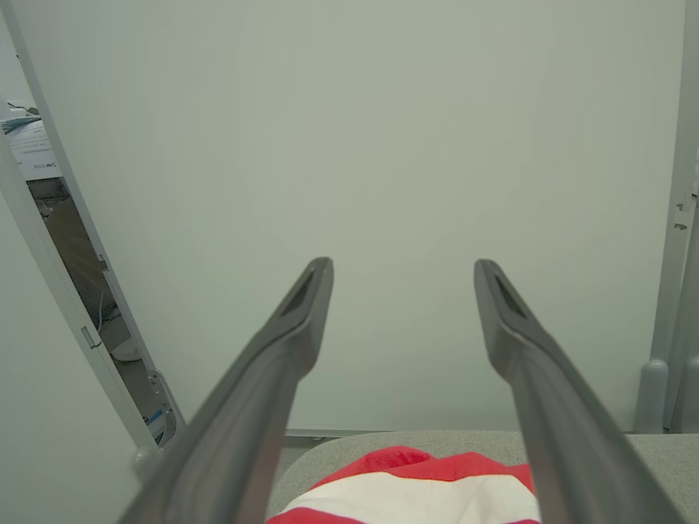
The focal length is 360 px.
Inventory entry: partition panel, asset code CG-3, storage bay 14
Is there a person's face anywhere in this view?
No, there is no face in view.

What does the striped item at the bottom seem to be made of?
It seems to be made of soft fabric.

i need the depth for the surface at <137, 441>
A rough figure will do. Reply in plain English.
The surface at <137, 441> has a depth from the camera of 573 mm.

depth of the surface at <293, 230>
A rough figure will do. Reply in plain English.
The surface at <293, 230> lies at roughly 605 mm from the camera.

Hey, which is nearer the camera, the surface at <683, 28> or the surface at <62, 304>? Reply in plain English.
Comparing the surface at <683, 28> and the surface at <62, 304>, the smaller distance from the camera belongs to the surface at <683, 28>.

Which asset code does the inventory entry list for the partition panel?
The asset code listed is CG-3.

Which one is closer to the lens, the surface at <614, 64> or the garment at <414, 488>, in this image? Reply in plain English.
Checking the surface at <614, 64> against the garment at <414, 488>, the one with less depth is the garment at <414, 488>.

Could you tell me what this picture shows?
Two grey gripper fingers reach over a grey surface with a red and white striped cloth on it, in front of pale partition panels with a cluttered gap at the left.

